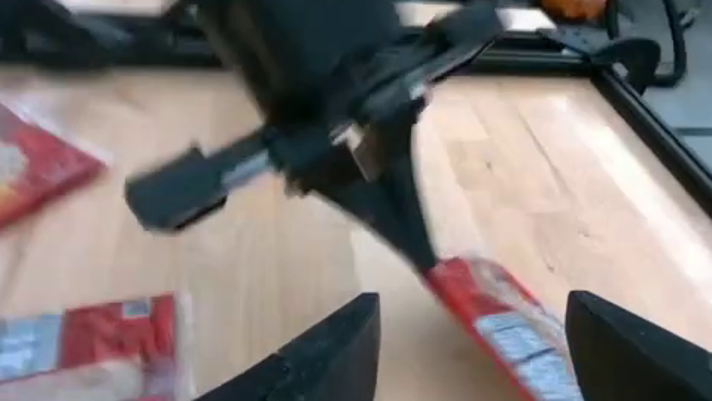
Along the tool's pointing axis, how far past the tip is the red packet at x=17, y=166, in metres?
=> 0.200 metres.
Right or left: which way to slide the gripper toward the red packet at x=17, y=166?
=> Left.
